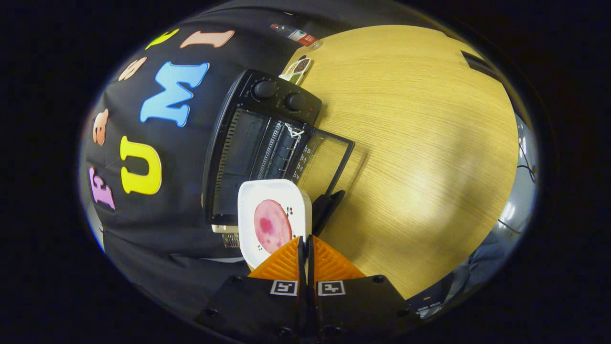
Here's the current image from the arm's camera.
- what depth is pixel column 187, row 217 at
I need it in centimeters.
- 59.7 cm
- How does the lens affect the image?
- The wide fisheye view curves the scene and leaves the corners black.
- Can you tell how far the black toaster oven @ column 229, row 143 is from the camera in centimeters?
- 23.6 cm
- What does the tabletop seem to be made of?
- Light-coloured wood
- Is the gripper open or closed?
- Nearly or fully closed
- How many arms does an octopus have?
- Eight
